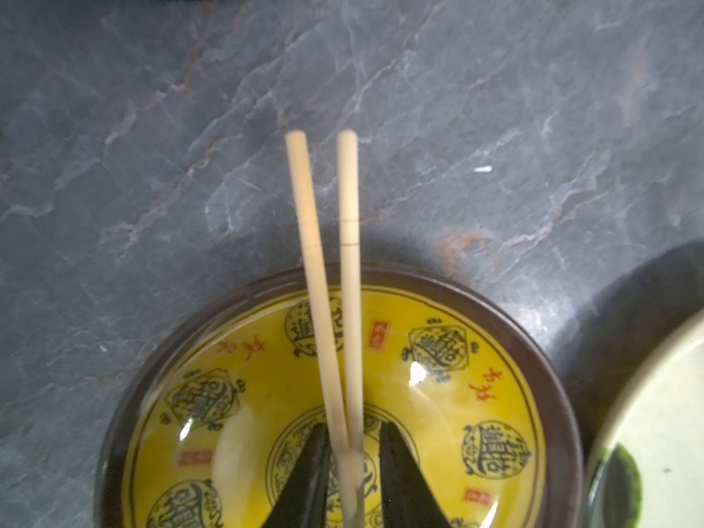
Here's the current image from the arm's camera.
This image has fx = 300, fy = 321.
Along the viewing direction, how far away is the spot at (217, 159)?
A) 46.4 centimetres B) 9.0 centimetres C) 15.6 centimetres D) 26.9 centimetres
Answer: B
Along the viewing direction, how far away is the spot at (343, 472)?
A) 20.7 centimetres B) 9.8 centimetres C) 43.5 centimetres D) 4.7 centimetres
Answer: B
Along the viewing direction, how far away is the spot at (267, 483)?
A) 4.7 centimetres B) 22.1 centimetres C) 10.2 centimetres D) 48.3 centimetres
Answer: C
Along the viewing direction, how far away is the spot at (373, 65)?
A) 3.4 centimetres B) 9.0 centimetres C) 5.5 centimetres D) 14.5 centimetres
Answer: B
Along the viewing direction, how far away is the spot at (336, 170)?
A) 9.3 centimetres B) 4.6 centimetres
Answer: A
